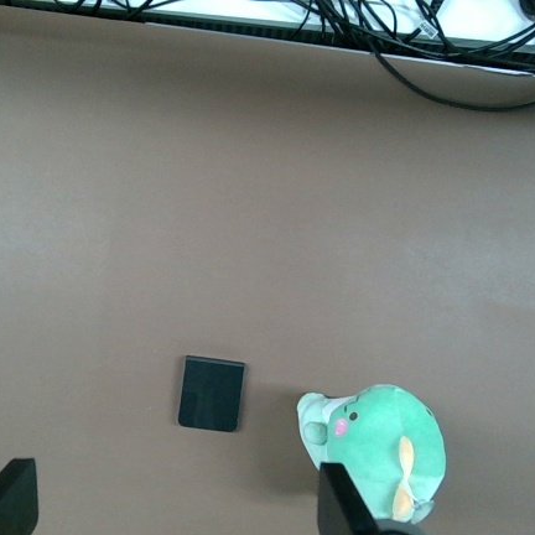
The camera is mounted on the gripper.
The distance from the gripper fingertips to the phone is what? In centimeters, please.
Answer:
41.9 cm.
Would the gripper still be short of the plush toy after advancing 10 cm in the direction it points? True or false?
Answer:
True.
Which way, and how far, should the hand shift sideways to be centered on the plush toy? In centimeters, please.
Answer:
15.7 cm right.
